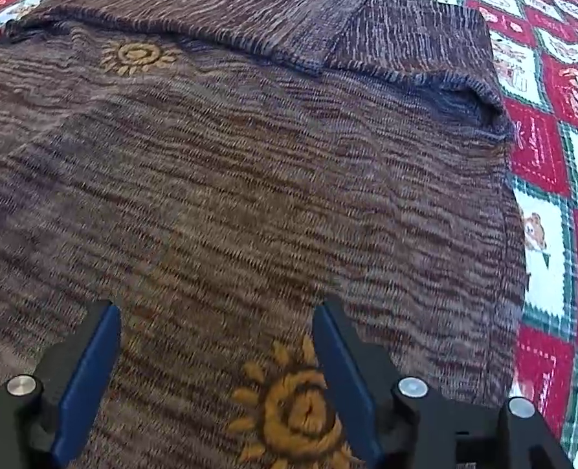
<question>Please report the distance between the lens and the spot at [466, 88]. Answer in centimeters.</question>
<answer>Maybe 23.2 centimeters.</answer>
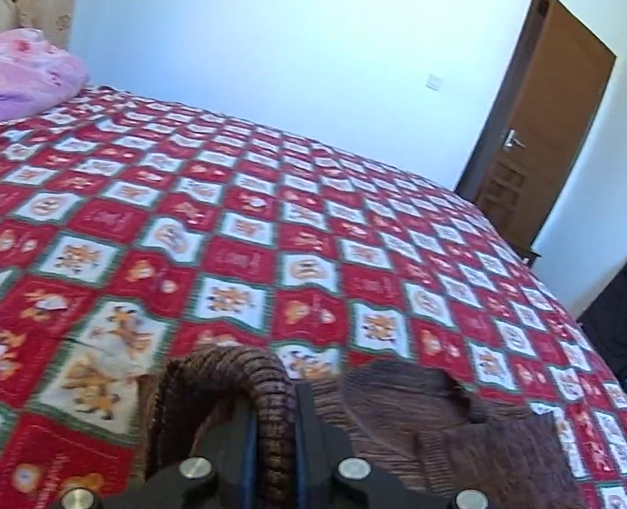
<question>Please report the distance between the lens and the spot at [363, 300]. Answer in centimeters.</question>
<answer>Maybe 50.2 centimeters.</answer>
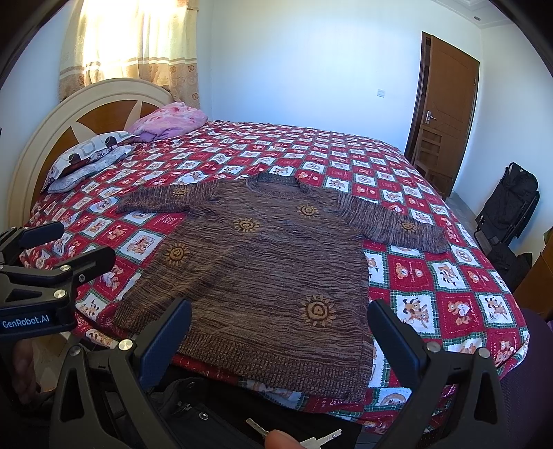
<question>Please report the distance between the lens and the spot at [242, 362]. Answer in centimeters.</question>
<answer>Maybe 23.3 centimeters.</answer>
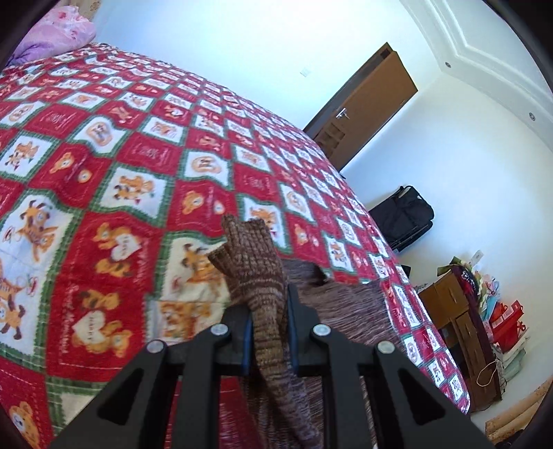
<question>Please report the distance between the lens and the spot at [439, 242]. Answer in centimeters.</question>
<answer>Maybe 156.1 centimeters.</answer>
